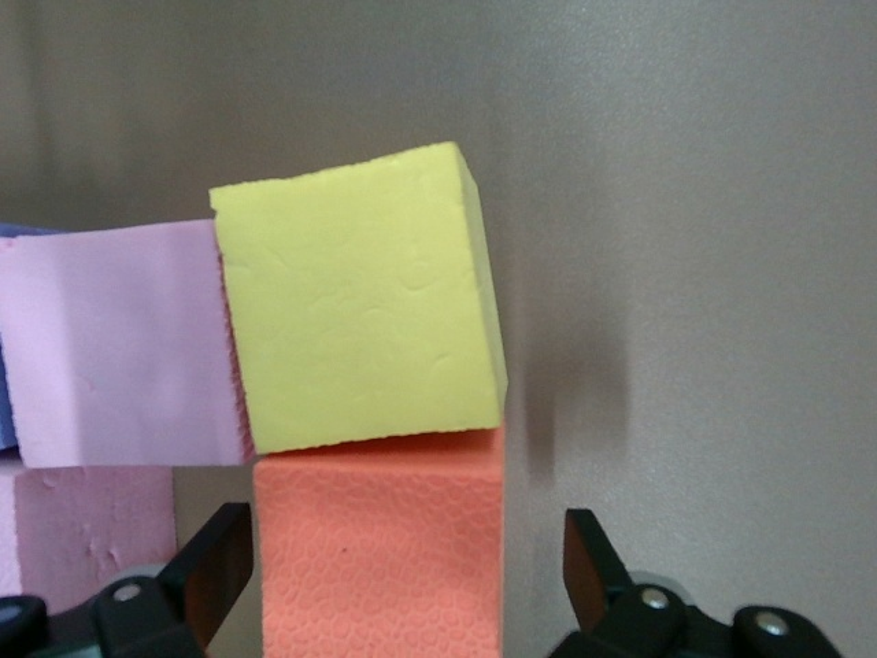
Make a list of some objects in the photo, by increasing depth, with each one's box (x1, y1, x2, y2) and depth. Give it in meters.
1. yellow foam block: [211, 143, 507, 454], 0.118 m
2. pink foam block: [255, 430, 503, 658], 0.120 m
3. pink foam block: [0, 221, 252, 467], 0.127 m
4. blue foam block: [0, 223, 58, 451], 0.136 m
5. pink foam block: [0, 455, 175, 613], 0.149 m

